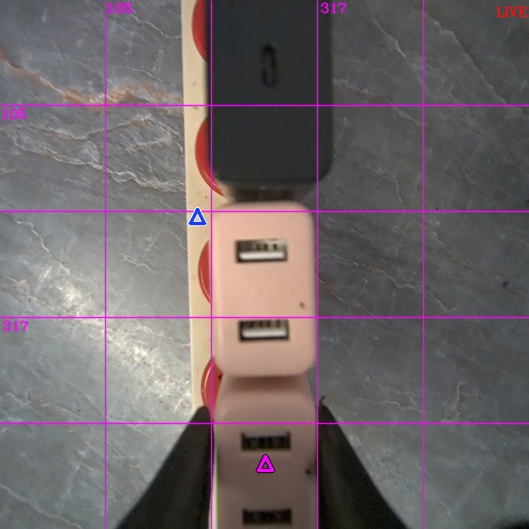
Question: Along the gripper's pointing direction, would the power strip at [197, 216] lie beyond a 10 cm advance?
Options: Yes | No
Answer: No

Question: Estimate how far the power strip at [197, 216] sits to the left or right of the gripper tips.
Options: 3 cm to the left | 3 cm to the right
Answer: 3 cm to the left

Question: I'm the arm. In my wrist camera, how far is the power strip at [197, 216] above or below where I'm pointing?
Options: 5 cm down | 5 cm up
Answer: 5 cm up

